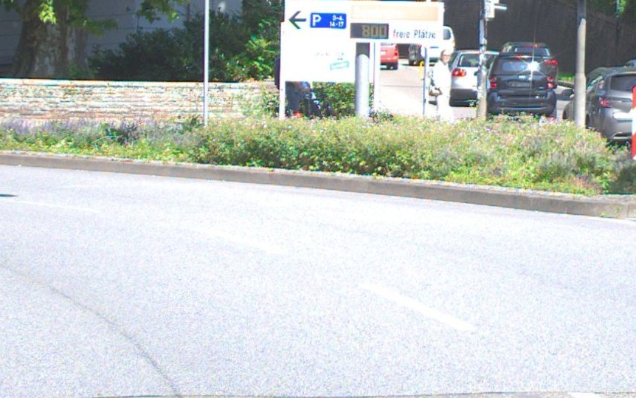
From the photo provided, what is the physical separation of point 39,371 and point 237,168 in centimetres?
1945

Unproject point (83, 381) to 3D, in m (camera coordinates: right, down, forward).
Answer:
(-1.11, 0.85, 12.02)

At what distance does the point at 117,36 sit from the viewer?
199 feet

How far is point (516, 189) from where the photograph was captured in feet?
89.2

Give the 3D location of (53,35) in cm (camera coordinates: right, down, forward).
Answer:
(-585, -358, 5602)

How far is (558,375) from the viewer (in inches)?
485

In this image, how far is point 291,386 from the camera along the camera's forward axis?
11.8 metres

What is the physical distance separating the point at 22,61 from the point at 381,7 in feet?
87.4

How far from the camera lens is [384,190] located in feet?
96.1

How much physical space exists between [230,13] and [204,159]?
28427 millimetres

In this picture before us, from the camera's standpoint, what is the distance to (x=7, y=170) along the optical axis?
108ft

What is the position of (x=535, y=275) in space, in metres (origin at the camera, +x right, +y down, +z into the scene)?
(1.56, 0.55, 18.14)

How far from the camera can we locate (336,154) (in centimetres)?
3107

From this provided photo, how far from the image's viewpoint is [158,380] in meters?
12.0

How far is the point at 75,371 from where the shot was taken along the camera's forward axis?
492 inches

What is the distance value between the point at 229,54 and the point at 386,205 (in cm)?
2922

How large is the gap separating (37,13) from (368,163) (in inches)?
1212
